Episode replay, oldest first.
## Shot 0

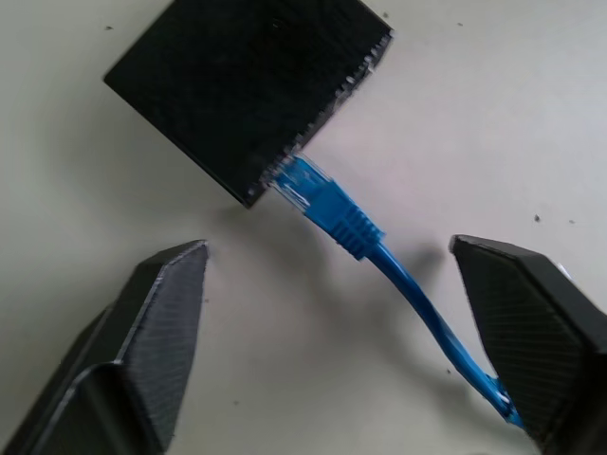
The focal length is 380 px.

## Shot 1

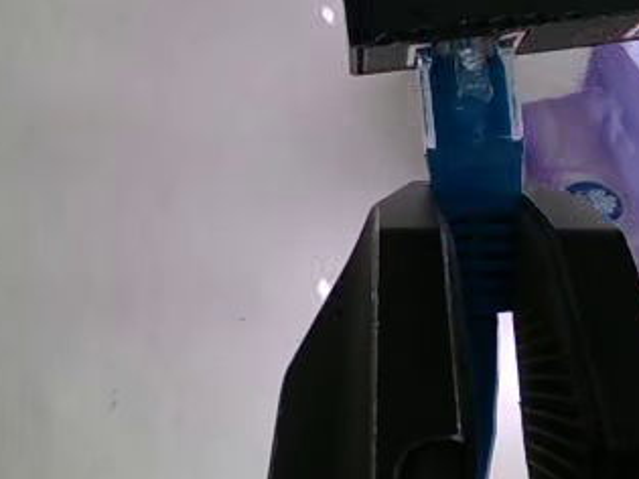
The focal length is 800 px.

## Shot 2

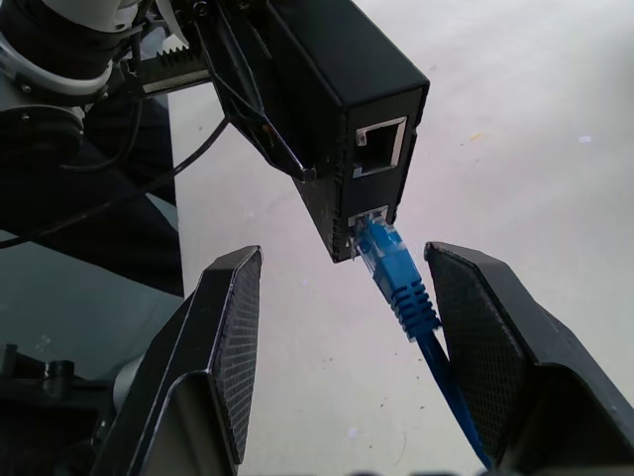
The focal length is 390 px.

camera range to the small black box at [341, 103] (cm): 8
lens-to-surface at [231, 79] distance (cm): 11
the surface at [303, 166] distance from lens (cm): 10
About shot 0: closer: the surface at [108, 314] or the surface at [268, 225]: surface at [108, 314]
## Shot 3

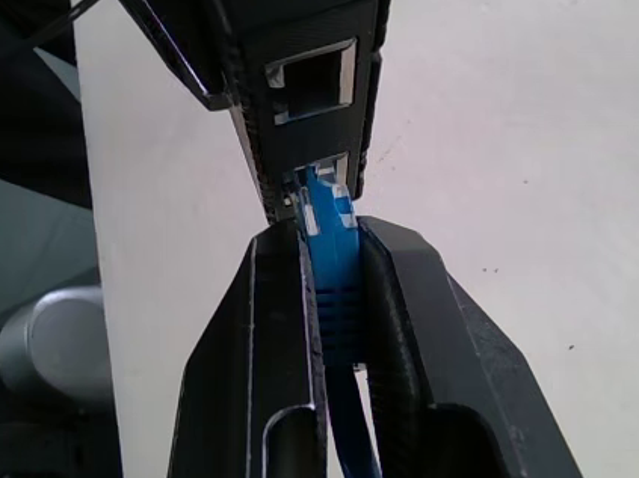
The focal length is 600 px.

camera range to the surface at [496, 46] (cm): 24
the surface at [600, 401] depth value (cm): 19
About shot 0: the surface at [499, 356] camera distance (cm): 8
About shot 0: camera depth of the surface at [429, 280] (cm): 11
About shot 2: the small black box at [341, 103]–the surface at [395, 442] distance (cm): 17
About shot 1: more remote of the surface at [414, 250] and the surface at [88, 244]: surface at [88, 244]
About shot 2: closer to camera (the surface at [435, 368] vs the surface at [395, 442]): surface at [435, 368]
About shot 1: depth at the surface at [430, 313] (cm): 7
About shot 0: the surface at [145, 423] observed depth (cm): 6
